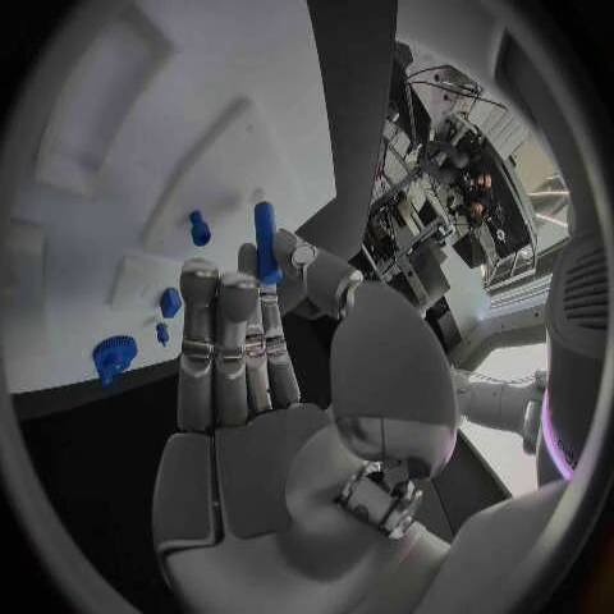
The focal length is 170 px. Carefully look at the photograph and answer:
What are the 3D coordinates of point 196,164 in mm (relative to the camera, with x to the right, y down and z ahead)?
(-64, -68, 78)

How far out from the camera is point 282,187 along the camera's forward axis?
14.4 cm

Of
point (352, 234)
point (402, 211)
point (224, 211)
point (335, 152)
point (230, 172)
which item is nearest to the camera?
point (230, 172)

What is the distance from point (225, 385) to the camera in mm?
75

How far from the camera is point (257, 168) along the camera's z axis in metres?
0.110

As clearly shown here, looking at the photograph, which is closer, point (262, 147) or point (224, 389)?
point (224, 389)

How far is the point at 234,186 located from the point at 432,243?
60.31 inches

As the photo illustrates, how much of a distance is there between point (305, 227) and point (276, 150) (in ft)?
0.429

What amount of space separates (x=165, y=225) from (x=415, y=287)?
1.292 metres

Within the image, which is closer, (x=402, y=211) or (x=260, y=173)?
(x=260, y=173)

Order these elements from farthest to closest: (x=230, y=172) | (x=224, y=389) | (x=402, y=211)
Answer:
1. (x=402, y=211)
2. (x=230, y=172)
3. (x=224, y=389)

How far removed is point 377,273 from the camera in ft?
3.642

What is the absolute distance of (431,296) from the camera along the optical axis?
1040 millimetres

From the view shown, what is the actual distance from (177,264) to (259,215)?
0.086m

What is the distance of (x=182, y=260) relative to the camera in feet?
0.434

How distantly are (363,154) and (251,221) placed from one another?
0.147m

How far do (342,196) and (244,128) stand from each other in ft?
0.573

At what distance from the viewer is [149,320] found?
0.157 metres

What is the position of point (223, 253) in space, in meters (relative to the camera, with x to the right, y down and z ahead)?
(-0.084, -0.044, 0.168)

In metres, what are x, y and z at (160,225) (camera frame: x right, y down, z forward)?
(-0.100, -0.045, 0.091)

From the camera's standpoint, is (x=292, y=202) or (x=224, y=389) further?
(x=292, y=202)

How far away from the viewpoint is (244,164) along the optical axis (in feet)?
0.330

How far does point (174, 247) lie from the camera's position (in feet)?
0.376
